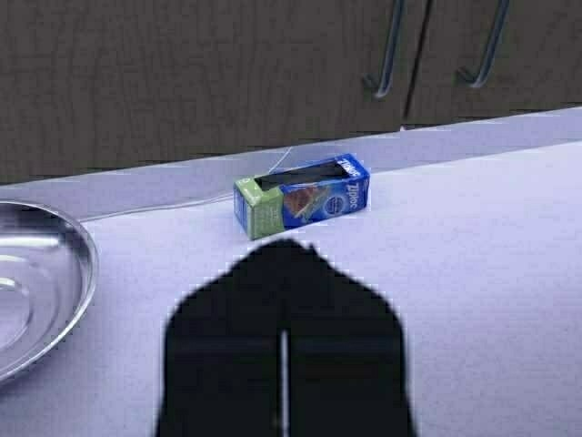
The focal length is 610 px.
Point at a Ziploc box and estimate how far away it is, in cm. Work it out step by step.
Pixel: (292, 200)
Endpoints: (296, 167), (309, 222)
Size in pixels = √((309 − 296)² + (222 − 167)²) = 57 px
True size ≈ 7.3 cm
Distance from the camera = focal length × true size / size in pixels = 610 × 7.3 / 57 = 78.1 cm
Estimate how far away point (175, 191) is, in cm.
77.4
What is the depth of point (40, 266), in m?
0.687
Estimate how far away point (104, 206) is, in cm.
75.2
